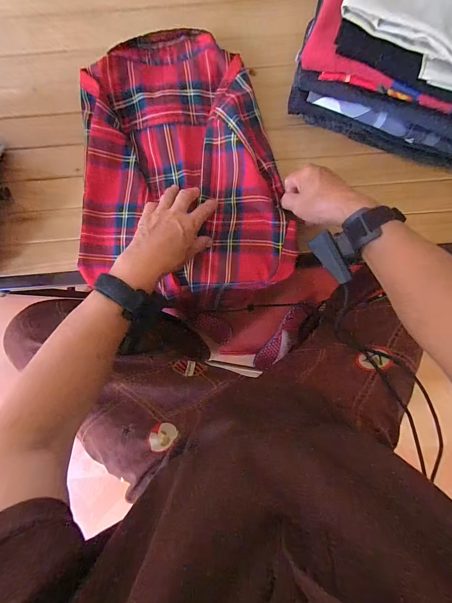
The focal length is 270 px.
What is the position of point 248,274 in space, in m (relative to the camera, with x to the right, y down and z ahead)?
(0.034, -0.042, 0.421)

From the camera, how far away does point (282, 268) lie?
414mm

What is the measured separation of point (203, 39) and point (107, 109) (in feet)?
0.59

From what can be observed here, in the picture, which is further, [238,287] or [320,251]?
[238,287]

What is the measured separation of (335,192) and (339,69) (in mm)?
169

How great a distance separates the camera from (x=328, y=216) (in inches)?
12.26

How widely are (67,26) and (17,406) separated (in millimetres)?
560

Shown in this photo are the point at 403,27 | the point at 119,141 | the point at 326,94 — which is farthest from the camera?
the point at 119,141

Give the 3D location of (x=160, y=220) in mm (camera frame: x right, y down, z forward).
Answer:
(-84, -105, 353)

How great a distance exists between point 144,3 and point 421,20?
41.7 cm

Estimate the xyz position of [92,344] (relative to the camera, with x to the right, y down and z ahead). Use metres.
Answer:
(-0.136, 0.044, 0.279)

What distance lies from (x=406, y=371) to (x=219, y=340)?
42.1 cm

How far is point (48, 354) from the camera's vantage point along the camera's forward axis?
0.873ft

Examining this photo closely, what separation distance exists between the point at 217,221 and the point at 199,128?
144 millimetres

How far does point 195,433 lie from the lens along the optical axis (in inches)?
15.22

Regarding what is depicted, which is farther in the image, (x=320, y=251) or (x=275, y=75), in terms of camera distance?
(x=275, y=75)

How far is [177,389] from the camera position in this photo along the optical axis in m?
0.42

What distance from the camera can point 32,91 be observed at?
42.6 centimetres

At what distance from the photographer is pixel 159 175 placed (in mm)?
423

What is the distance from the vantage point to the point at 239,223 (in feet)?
1.34

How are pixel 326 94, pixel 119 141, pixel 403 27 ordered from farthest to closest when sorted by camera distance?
pixel 119 141
pixel 326 94
pixel 403 27

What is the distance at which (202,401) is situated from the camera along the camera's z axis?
16.09 inches

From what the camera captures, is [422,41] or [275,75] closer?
[422,41]
